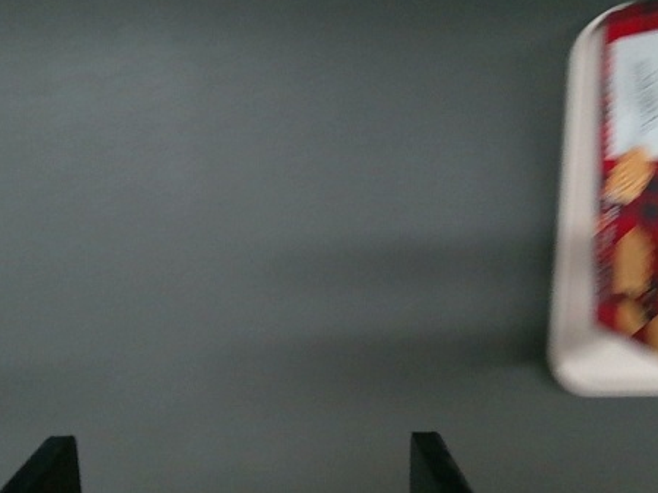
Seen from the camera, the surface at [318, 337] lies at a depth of 40.2 centimeters.
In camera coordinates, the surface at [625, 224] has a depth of 37.2 centimeters.
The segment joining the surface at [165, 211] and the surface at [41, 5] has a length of 15.4 centimeters.
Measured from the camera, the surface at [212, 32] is 36.5 centimeters away.
